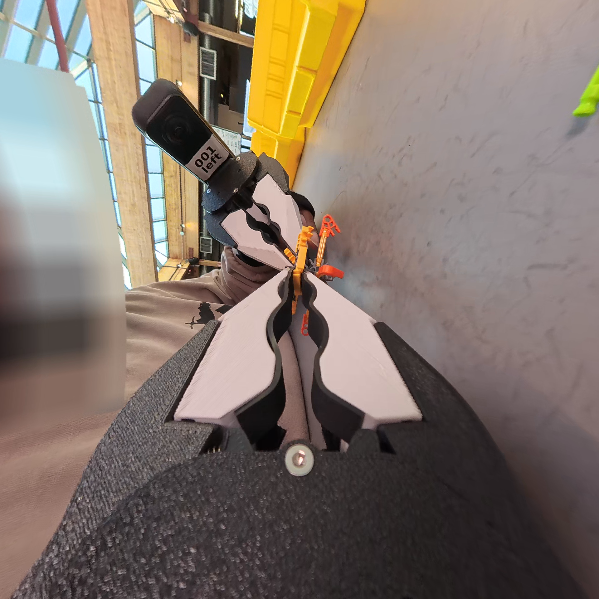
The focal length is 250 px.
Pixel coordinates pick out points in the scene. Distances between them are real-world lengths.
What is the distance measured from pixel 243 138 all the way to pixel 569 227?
9.595 ft

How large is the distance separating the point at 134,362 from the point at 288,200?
0.773ft

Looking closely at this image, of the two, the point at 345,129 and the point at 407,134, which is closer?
the point at 407,134

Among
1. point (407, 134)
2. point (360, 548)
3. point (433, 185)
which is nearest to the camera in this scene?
point (360, 548)

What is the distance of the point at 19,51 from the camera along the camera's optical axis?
3873 mm

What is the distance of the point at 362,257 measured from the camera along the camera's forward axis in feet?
0.576

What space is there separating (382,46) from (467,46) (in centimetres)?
10.9

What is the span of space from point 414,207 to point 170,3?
7.340 meters

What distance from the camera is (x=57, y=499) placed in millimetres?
170

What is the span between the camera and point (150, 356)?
0.933 feet

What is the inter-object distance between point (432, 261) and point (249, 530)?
0.108 m

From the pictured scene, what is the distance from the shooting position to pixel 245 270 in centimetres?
36.6

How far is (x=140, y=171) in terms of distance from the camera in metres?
4.480

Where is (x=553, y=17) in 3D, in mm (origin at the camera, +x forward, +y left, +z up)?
(72, -72, 80)

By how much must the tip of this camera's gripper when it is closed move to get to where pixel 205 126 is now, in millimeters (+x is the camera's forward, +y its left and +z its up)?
(66, 82, 136)

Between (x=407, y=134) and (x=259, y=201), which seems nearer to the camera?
(x=407, y=134)

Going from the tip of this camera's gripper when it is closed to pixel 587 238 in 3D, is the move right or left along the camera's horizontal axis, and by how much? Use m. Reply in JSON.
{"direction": "right", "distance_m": 0.068}

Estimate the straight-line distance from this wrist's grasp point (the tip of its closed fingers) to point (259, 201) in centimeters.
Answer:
10.4

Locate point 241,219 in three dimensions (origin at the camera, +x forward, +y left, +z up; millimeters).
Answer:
(226, 52, 72)

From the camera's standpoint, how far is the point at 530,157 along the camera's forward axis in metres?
0.074

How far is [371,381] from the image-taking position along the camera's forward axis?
0.240ft

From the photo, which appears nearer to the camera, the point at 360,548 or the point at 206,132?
the point at 360,548

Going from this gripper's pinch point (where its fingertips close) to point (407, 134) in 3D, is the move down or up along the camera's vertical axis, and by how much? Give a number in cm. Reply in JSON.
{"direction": "up", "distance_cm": 7.6}

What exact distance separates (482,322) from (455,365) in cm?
1.9

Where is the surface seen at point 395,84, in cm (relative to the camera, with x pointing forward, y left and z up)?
(15.7, -6.0, 13.4)

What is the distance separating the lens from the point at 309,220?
23.9cm

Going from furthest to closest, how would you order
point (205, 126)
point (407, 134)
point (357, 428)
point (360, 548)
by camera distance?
1. point (205, 126)
2. point (407, 134)
3. point (357, 428)
4. point (360, 548)
